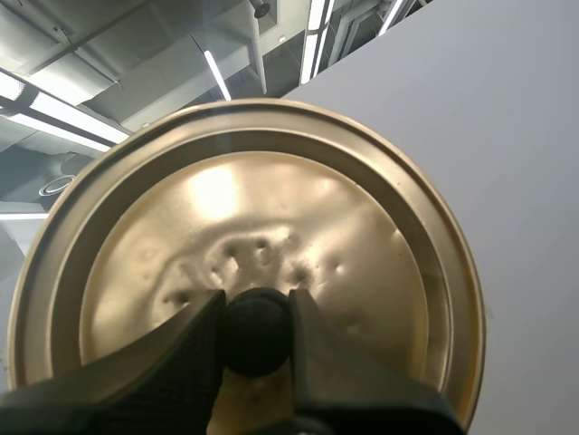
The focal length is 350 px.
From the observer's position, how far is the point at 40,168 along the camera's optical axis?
224.0 centimetres

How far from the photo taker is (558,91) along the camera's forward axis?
1.306ft

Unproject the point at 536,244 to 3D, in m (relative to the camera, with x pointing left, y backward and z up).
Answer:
(-0.249, -0.361, -0.029)

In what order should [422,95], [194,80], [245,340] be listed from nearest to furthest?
[245,340] < [422,95] < [194,80]

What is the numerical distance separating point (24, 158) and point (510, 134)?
2.723 metres

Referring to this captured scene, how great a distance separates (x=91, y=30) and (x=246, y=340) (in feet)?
8.192

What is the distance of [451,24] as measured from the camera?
0.442 m

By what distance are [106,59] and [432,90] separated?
7.890ft

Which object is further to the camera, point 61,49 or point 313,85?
point 61,49

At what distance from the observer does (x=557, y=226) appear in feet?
1.185

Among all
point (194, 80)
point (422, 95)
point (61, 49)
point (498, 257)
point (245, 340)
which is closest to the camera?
point (245, 340)

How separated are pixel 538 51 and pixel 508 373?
37.4 centimetres

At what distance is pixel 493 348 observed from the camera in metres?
0.359

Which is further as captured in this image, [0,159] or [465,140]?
[0,159]

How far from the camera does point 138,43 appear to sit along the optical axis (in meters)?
2.198

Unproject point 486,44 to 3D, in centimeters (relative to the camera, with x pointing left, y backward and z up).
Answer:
(-23.4, -42.8, 21.1)

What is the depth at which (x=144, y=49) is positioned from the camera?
2.262 m

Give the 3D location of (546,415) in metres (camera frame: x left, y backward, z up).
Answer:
(-0.268, -0.373, -0.213)

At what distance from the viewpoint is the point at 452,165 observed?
39.3 cm

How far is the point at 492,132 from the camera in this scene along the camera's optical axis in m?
0.396

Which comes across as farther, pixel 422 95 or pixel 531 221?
pixel 422 95

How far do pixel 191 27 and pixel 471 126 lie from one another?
2.323 metres

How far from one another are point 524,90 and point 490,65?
49mm
